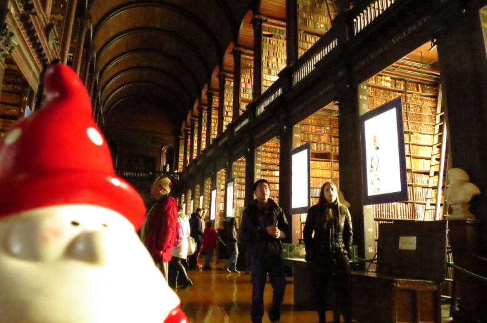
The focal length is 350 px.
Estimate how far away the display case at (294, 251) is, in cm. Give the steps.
Endpoints: (282, 251), (305, 251)
Actual span ≈ 28.9 cm
Span in pixels = 305 − 282 = 23 px
Distance = focal length × actual span ÷ span in pixels = 350 × 28.9 ÷ 23 = 439.8 cm
